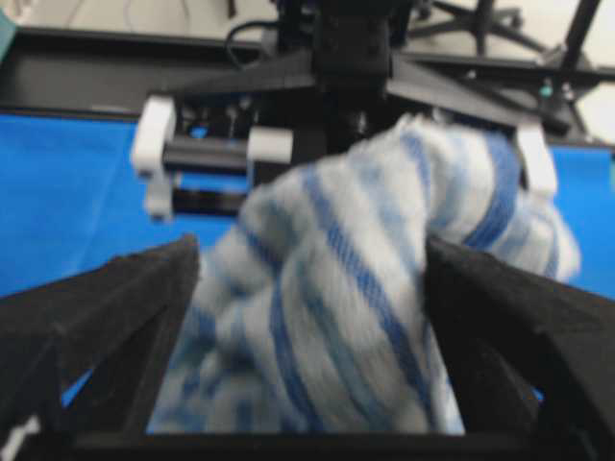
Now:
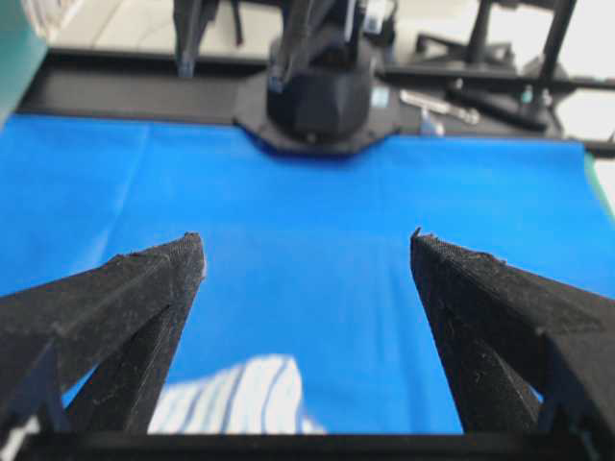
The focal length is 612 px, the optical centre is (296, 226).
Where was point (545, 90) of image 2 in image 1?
[566, 84]
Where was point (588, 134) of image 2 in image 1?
[611, 135]
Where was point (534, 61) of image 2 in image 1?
[556, 50]
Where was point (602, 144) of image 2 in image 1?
out of view
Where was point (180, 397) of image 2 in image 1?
out of view
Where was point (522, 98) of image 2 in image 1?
[540, 91]
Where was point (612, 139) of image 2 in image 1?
out of view
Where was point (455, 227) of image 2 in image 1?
hidden
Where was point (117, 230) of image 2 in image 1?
[88, 256]
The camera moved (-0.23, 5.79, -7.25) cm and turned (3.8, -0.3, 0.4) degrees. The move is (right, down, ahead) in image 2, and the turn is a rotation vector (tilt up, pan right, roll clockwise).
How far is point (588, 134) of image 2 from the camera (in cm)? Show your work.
Same point in image 1: (611, 135)
Lens distortion: small
Without the rotation = (611, 135) rotated by (-3.8, 0.3, -0.4) degrees = (612, 174)
Parallax in y = 174 - 134 = 40 px
Pixels from centre = 174 - 226 = -52 px
Depth = (focal length * move down - pixels from centre * move ahead) / parallax = (612 * 5.79 - (-52) * (-7.25)) / 40 = (3543.48 - 377) / 40 = 3166.48 / 40 = 79.2 cm
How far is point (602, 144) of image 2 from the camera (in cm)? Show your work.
Same point in image 1: out of view, so can't triangulate
Estimated depth: about 75.3 cm
